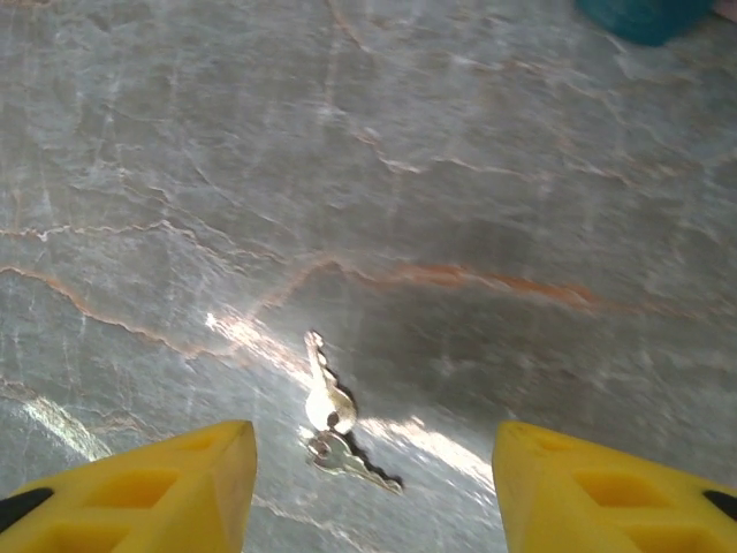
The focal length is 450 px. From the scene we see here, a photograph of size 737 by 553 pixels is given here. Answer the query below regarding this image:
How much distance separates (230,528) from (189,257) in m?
0.085

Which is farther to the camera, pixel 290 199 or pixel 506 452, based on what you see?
pixel 290 199

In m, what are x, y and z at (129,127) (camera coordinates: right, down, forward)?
(-0.078, -0.046, 0.143)

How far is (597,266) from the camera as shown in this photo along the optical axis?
114 mm

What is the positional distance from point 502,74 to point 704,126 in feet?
0.161

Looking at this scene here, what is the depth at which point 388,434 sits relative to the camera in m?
0.130

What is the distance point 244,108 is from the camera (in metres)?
0.133

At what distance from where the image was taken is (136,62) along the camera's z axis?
0.461 ft

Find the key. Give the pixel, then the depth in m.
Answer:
(331, 403), 0.133 m

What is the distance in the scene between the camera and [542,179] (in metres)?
0.115

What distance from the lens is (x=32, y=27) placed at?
0.488 feet

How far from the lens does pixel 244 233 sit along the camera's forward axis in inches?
5.35

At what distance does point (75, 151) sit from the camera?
0.486 ft

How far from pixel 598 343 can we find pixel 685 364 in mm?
21

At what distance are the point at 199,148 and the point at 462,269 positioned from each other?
0.087 m

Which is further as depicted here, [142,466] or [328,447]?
[328,447]

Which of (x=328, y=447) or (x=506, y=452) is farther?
(x=328, y=447)

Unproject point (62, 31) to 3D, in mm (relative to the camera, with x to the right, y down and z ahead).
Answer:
(-102, -79, 146)
